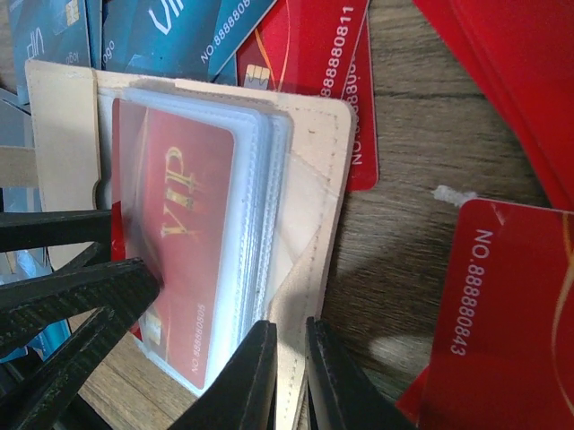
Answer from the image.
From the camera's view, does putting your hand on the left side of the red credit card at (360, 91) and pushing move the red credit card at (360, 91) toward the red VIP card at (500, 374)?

yes

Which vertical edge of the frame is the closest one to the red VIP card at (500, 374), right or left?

right

